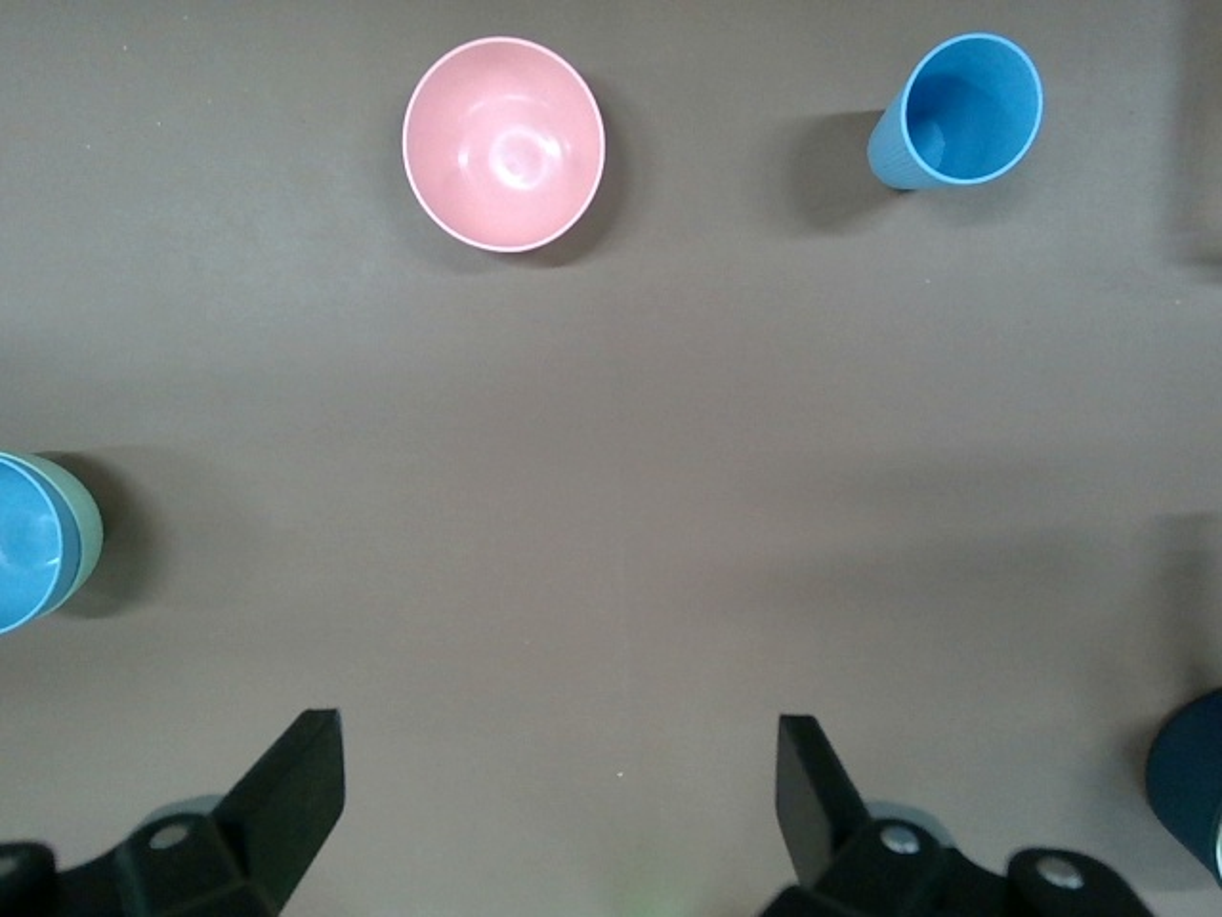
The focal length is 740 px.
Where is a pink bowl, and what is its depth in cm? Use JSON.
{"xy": [503, 125], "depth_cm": 52.0}
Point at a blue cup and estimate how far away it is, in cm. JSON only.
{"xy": [961, 125], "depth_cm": 50.2}
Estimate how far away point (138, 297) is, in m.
0.563
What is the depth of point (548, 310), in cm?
55.6
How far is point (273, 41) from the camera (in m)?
0.526
